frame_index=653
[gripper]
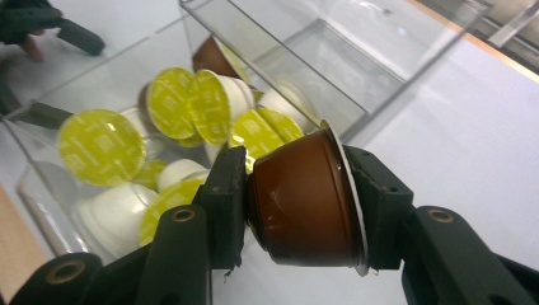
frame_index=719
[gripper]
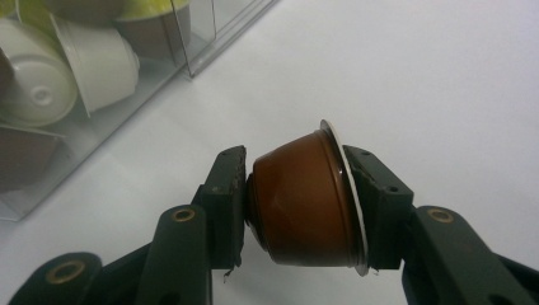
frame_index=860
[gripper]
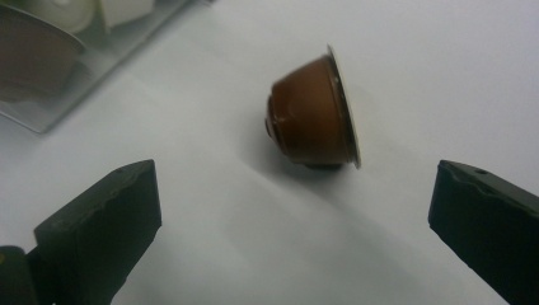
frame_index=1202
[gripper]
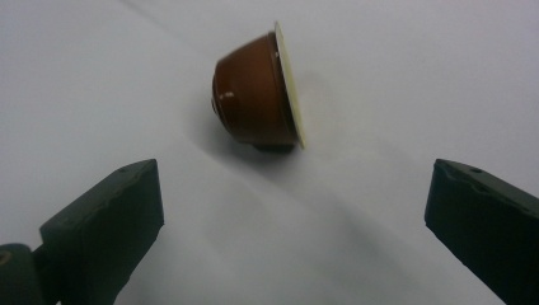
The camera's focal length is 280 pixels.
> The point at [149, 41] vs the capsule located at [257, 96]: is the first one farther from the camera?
yep
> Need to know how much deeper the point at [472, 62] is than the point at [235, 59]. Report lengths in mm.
approximately 62 mm
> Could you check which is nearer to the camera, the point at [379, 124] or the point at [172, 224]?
the point at [172, 224]
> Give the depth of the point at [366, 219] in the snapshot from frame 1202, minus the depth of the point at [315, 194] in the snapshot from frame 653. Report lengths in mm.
48 mm
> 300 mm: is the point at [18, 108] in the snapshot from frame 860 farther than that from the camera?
nope
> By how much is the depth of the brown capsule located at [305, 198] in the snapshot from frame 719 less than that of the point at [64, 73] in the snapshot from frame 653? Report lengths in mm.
215 mm
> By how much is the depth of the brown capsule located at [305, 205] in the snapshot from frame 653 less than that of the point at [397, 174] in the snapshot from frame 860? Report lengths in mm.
59 mm
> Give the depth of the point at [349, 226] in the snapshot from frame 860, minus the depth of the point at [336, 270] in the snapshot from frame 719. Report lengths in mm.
-25 mm
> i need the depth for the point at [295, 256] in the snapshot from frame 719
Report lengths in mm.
approximately 81 mm
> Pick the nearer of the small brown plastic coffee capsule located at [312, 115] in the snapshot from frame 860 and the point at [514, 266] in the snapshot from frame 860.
the point at [514, 266] in the snapshot from frame 860
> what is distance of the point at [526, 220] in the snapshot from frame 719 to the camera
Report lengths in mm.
approximately 173 mm
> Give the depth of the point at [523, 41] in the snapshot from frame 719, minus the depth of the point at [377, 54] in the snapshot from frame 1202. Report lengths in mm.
68 mm
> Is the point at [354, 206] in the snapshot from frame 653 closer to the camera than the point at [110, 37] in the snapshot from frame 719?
yep
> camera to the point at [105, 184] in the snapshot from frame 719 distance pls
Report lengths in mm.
approximately 156 mm
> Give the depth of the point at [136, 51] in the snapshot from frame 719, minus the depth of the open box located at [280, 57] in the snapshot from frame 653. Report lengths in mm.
-163 mm
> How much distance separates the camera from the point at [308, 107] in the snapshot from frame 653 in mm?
approximately 205 mm
